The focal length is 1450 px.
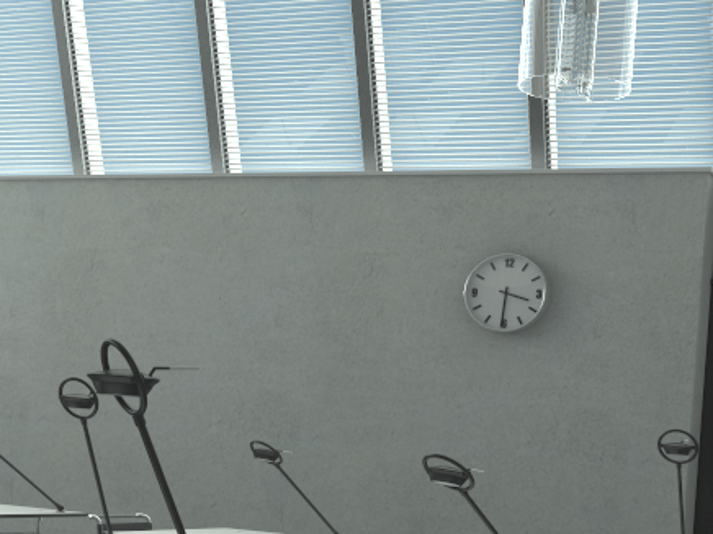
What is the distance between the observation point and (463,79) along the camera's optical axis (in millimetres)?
7821

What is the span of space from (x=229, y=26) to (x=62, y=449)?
2625 mm

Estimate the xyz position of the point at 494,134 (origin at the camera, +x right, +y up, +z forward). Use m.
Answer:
(0.74, 0.71, 7.80)

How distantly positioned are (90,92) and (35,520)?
2564mm

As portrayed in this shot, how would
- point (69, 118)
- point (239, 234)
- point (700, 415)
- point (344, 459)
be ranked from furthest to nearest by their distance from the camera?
point (69, 118)
point (239, 234)
point (344, 459)
point (700, 415)

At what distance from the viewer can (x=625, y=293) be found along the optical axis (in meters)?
7.14

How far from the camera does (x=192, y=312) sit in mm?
8241

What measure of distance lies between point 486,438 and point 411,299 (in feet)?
2.81

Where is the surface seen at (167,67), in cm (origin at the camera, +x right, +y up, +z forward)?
(-110, 116, 863)

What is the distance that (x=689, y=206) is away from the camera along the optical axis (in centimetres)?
708

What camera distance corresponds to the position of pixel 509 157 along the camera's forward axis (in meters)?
7.78

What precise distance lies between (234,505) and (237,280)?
1.25 meters

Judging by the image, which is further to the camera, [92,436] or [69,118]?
[69,118]

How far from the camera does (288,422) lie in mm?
7856

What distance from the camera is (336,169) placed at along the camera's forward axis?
821 centimetres

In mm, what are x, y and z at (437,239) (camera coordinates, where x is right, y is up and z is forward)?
(428, 145, 7651)

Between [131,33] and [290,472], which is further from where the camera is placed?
[131,33]

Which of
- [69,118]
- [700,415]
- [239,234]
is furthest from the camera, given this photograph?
[69,118]

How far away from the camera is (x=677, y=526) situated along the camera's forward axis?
22.4ft

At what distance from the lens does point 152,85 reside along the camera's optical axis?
8.70m

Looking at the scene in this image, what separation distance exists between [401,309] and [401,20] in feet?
5.13

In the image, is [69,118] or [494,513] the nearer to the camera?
[494,513]

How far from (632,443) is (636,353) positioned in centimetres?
44
